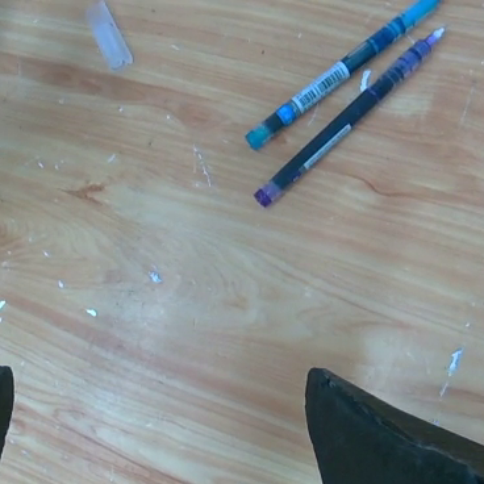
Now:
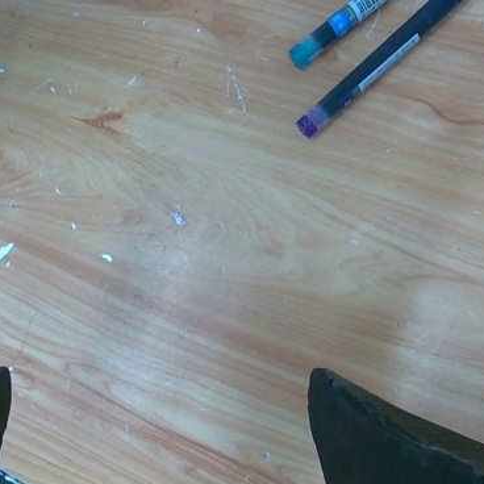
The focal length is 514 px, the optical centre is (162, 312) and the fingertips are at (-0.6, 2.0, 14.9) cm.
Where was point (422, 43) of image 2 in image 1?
[354, 131]
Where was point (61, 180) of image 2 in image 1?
[48, 244]
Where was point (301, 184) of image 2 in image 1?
[260, 246]
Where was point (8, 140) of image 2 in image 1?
[0, 208]
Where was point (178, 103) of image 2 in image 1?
[152, 177]
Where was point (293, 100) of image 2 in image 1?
[251, 176]
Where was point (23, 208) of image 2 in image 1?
[13, 269]
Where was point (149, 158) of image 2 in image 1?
[127, 225]
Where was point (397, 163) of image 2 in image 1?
[340, 228]
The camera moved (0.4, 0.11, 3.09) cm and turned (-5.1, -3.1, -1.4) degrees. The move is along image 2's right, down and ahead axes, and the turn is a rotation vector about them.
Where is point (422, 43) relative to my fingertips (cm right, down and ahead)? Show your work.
In image 1: (354, 131)
Lens distortion: small
Corrected for the turn = (354, 131) rotated by (5.1, 3.1, 1.4) degrees = (399, 78)
Parallax in y = 78 - 43 = 35 px
Pixels from centre = 78 - 312 = -234 px
Depth = (focal length * move down - pixels from centre * move ahead) / parallax = (514 * 0.11 - (-234) * 3.09) / 35 = (56.54 - (-723.06)) / 35 = 779.6 / 35 = 22.3 cm
Right of the camera: about 11.5 cm
Down from the camera: about -11.8 cm
From the fingertips = (right, down, depth) - fingertips = (11.5, -11.8, 22.3) - (-0.6, 2.0, 14.9) = (12.1, -13.8, 7.4) cm
Between the fingers? no
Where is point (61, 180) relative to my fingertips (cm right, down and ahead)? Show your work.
In image 1: (48, 244)
Lens distortion: small
Corrected for the turn = (48, 244) rotated by (5.1, 3.1, 1.4) degrees = (78, 195)
Parallax in x = 78 - 61 = 17 px
Pixels from centre = 78 - 162 = -84 px
Depth = (focal length * move right - pixels from centre * move ahead) / parallax = (514 * 0.4 - (-84) * 3.09) / 17 = (205.6 - (-259.56)) / 17 = 465.16 / 17 = 27.4 cm
Right of the camera = (x - centre x) * depth / focal length = (61 - 162) * 27.4 / 514 = -5.4 cm
Down from the camera = (y - centre y) * depth / focal length = (180 - 312) * 27.4 / 514 = -7.0 cm
From the fingertips = (right, down, depth) - fingertips = (-5.4, -7.0, 27.4) - (-0.6, 2.0, 14.9) = (-4.8, -9.0, 12.5) cm
Between the fingers? no
